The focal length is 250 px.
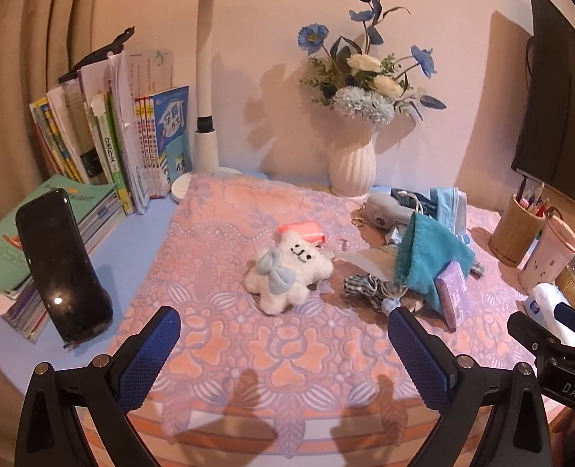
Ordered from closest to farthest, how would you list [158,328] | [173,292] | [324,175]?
[158,328], [173,292], [324,175]

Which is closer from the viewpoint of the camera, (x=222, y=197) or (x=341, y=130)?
(x=222, y=197)

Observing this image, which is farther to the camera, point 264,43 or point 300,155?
point 300,155

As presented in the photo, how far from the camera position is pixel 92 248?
30.6cm

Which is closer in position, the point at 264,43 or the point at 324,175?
the point at 264,43

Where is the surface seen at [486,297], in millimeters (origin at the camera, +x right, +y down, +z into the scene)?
(311, 98, 284)

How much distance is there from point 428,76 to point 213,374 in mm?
543

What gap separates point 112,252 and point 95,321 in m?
0.152

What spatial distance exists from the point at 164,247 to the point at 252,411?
0.243m

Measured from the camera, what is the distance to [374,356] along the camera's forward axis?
0.726 feet

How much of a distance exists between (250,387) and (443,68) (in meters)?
0.648

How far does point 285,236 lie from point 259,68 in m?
0.368

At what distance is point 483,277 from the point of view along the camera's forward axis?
0.319 meters

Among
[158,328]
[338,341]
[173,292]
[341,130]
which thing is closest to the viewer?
[158,328]

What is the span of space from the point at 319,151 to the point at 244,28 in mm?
321

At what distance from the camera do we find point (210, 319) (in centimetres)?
24.2

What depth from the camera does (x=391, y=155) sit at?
517 millimetres

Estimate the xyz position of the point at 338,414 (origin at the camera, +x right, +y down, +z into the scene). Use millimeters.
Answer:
(46, 159, 173)

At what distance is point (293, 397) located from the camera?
0.610 ft

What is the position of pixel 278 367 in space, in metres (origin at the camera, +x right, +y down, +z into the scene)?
(-0.008, 0.126, 0.208)

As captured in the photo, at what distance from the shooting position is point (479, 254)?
0.363m

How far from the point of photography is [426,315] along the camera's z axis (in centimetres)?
26.3

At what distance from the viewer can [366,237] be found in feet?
1.254
